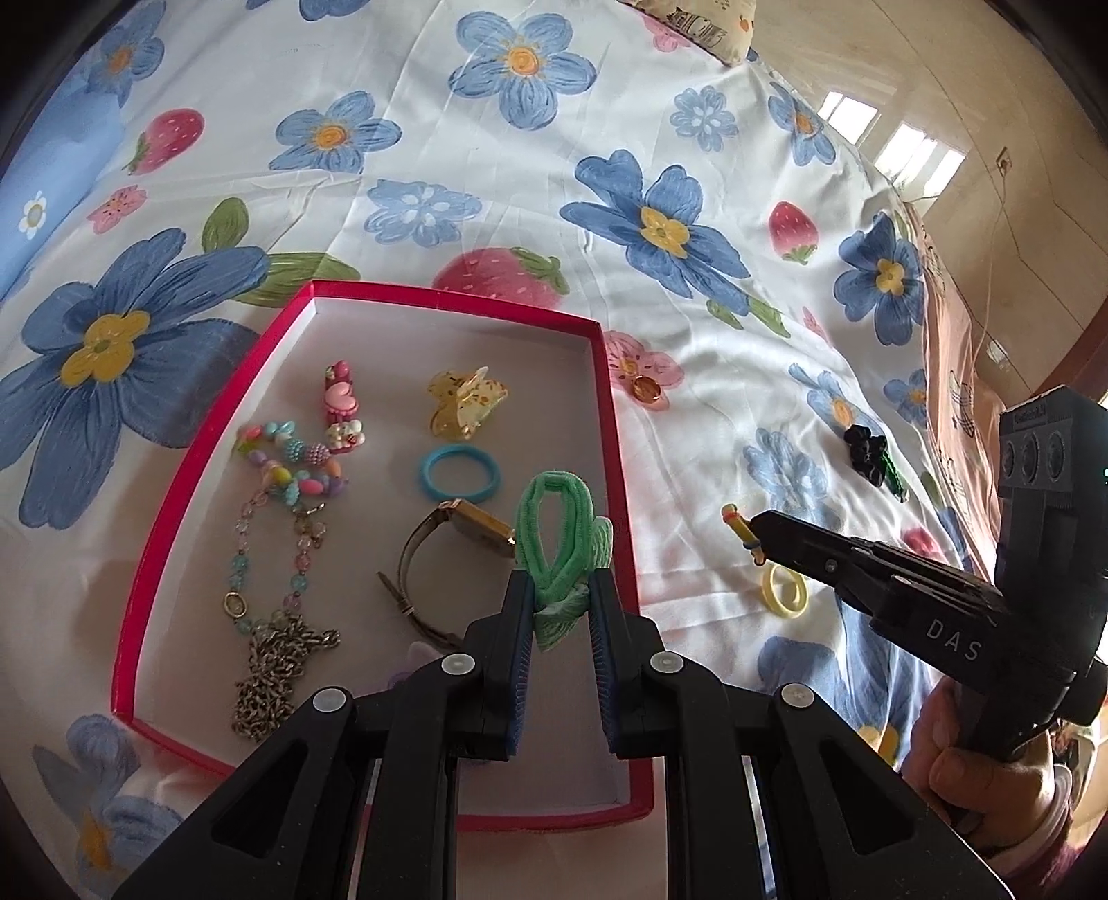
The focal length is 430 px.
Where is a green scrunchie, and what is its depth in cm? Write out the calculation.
Location: (586, 536)
Edges: (517, 560), (610, 560)
Size in the image = 610 - 517 = 93 px
Physical size ≈ 2.9 cm
Distance from the camera = focal length × physical size / size in the image = 430 × 2.9 / 93 = 13.4 cm
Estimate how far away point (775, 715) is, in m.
0.06
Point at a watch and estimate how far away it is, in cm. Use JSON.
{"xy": [471, 520], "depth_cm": 17.7}
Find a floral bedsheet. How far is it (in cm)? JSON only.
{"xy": [767, 276], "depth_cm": 55.9}
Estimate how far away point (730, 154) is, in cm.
46.5
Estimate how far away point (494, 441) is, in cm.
23.4
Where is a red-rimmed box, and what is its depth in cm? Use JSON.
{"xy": [544, 414], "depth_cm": 25.7}
